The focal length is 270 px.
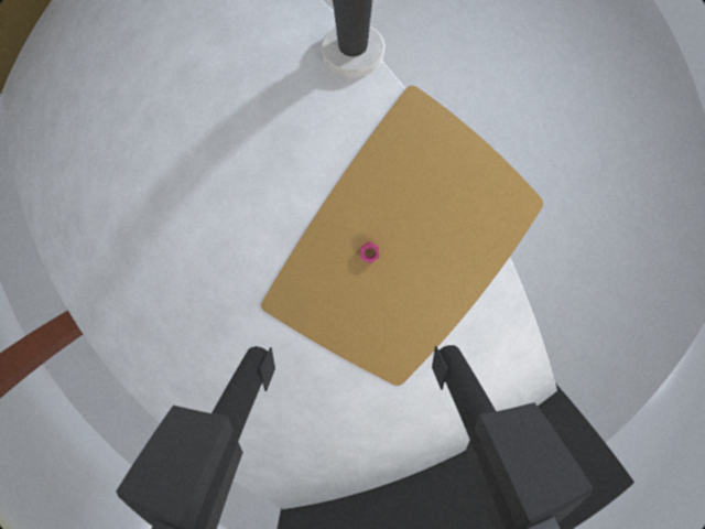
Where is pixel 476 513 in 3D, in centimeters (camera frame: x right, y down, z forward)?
(26.3, 52.8, 36.4)

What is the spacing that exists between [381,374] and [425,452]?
29.4cm

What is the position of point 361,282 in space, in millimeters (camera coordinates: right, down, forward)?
(14, 27, 407)

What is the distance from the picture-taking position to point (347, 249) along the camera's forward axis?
393 millimetres

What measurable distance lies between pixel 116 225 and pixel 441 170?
0.587m

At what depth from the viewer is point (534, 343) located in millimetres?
445

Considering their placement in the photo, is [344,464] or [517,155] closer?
[344,464]

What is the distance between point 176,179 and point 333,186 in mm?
261

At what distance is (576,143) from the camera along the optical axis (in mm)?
1148

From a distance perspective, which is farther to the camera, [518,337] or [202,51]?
[518,337]

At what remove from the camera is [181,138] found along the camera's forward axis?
34.7cm

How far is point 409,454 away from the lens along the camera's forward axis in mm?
531

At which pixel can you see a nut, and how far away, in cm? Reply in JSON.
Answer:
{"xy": [369, 258], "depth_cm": 38.7}

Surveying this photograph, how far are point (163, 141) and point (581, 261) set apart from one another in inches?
82.08

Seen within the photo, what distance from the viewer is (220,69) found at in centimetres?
31.7

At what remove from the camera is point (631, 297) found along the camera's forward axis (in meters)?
1.429

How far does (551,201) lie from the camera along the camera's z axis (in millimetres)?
1254

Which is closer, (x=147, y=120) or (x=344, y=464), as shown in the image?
(x=147, y=120)
